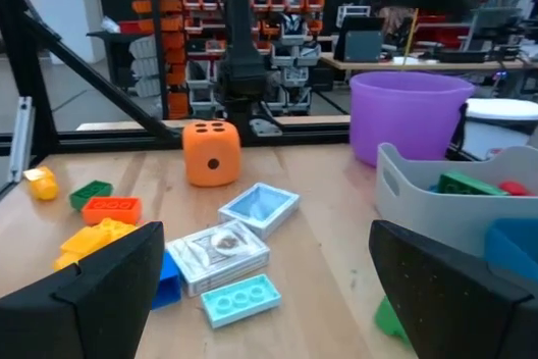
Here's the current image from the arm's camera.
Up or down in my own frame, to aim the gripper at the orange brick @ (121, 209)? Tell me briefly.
The gripper should go down.

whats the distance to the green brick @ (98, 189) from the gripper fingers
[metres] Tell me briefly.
My estimate: 0.39 m.

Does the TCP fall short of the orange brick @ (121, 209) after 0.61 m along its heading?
No

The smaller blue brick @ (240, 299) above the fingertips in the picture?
No.

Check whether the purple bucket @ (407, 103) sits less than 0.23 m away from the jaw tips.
No

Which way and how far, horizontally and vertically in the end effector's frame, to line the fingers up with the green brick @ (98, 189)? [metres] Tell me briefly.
Move the gripper 0.20 m left and 0.12 m down.

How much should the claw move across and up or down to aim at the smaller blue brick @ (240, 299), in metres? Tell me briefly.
Go 0.01 m left and 0.15 m down.

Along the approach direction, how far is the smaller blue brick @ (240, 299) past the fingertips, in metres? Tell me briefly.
0.14 m ahead.

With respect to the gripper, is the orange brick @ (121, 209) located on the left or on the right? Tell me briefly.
It's left for the orange brick @ (121, 209).

